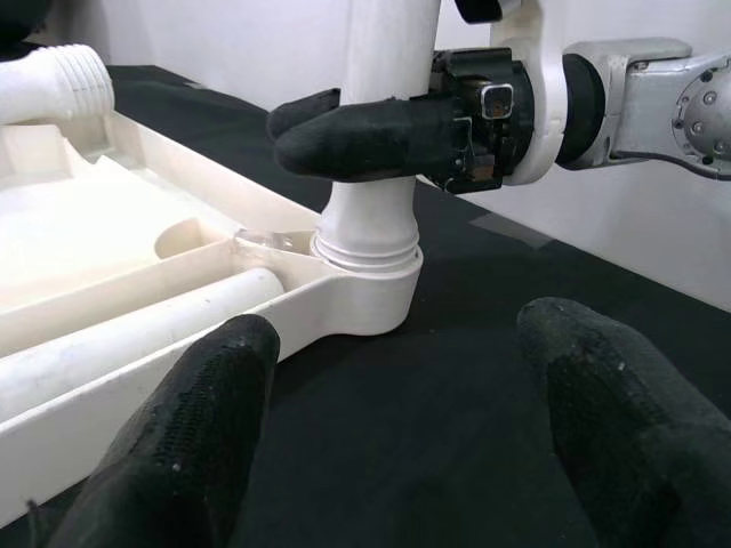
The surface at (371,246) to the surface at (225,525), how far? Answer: About 6.9in
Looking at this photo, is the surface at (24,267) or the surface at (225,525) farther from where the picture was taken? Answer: The surface at (24,267)
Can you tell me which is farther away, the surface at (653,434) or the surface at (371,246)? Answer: The surface at (371,246)
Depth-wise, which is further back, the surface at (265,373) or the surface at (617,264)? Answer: The surface at (617,264)
